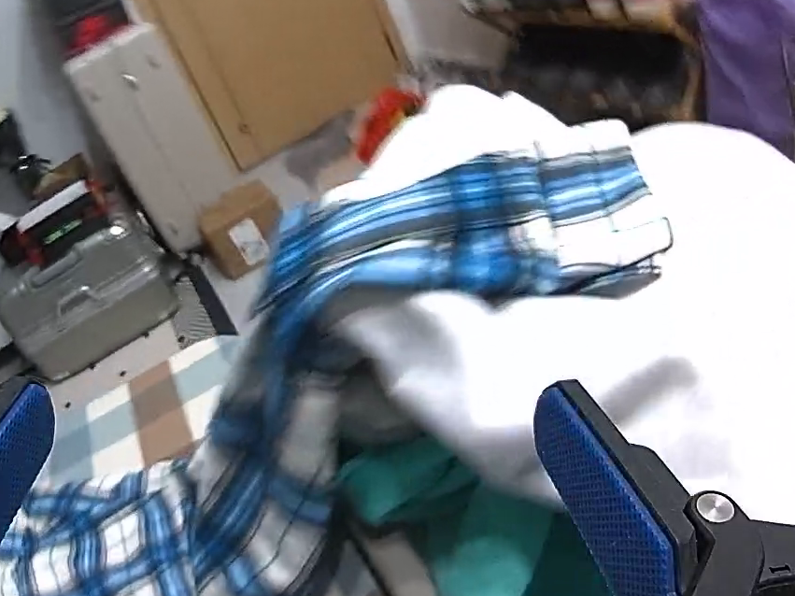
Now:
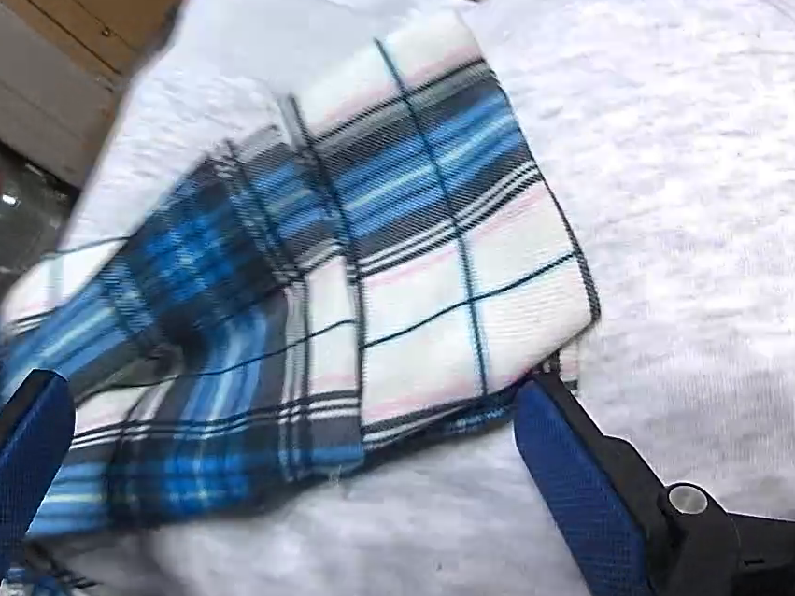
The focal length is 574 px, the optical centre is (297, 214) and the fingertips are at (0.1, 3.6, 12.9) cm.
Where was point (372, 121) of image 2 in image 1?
[574, 160]
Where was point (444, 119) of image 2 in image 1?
[609, 168]
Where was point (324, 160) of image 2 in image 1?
[546, 171]
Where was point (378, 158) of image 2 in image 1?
[573, 178]
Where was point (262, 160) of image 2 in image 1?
[516, 161]
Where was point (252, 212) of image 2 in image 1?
[507, 180]
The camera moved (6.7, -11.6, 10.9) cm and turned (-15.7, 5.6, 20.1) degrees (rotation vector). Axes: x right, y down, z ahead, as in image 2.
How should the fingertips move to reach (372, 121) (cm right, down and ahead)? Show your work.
In image 1: (574, 160)
Lens distortion: too large to triangulate
Depth ~ 14.0 cm
Right of the camera = (x - centre x) * depth / focal length = (372 - 297) * 14.0 / 574 = 1.8 cm
Down from the camera = (y - centre y) * depth / focal length = (121 - 214) * 14.0 / 574 = -2.3 cm
From the fingertips = (right, down, depth) - fingertips = (1.8, -2.3, 14.0) - (0.1, 3.6, 12.9) = (1.7, -5.9, 1.1) cm
Between the fingers? no
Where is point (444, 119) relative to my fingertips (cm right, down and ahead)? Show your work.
In image 1: (609, 168)
Lens distortion: too large to triangulate
Depth ~ 13.4 cm
Right of the camera = (x - centre x) * depth / focal length = (444 - 297) * 13.4 / 574 = 3.4 cm
Down from the camera = (y - centre y) * depth / focal length = (119 - 214) * 13.4 / 574 = -2.2 cm
From the fingertips = (right, down, depth) - fingertips = (3.4, -2.2, 13.4) - (0.1, 3.6, 12.9) = (3.3, -5.8, 0.5) cm
Between the fingers? no
